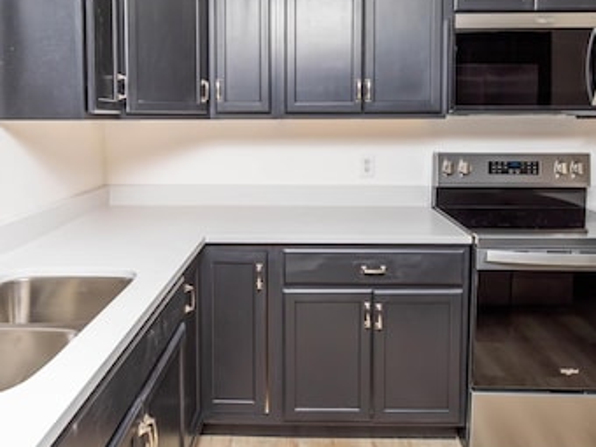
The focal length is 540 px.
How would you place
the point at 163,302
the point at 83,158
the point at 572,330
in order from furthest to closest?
the point at 83,158 → the point at 572,330 → the point at 163,302

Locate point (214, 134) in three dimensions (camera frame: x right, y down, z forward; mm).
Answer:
(-421, -461, 2705)

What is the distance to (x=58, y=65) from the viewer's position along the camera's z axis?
1.71 meters

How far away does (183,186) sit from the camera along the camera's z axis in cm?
274

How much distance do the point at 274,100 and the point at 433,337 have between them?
1.20 metres

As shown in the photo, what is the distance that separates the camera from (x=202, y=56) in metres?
2.28

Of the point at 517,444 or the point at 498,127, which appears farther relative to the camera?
the point at 498,127

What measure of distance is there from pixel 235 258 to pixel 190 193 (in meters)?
0.70

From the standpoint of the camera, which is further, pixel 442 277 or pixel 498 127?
pixel 498 127

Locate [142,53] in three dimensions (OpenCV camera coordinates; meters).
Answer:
(-0.59, -0.66, 2.02)

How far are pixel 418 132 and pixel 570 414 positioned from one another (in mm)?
1372

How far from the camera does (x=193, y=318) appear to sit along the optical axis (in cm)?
208

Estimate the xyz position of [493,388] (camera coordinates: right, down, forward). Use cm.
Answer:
(77, 64, 218)

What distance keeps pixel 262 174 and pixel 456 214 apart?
0.97 m

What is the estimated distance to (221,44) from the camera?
2.30 m

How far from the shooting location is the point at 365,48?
2289 millimetres

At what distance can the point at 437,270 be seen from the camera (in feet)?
7.01

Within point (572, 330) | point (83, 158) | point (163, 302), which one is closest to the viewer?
point (163, 302)

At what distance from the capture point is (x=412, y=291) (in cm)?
216

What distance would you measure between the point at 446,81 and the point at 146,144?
59.2 inches

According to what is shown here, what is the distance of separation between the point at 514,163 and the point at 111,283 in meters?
1.93

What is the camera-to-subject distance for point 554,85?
223 centimetres

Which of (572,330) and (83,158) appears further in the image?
(83,158)
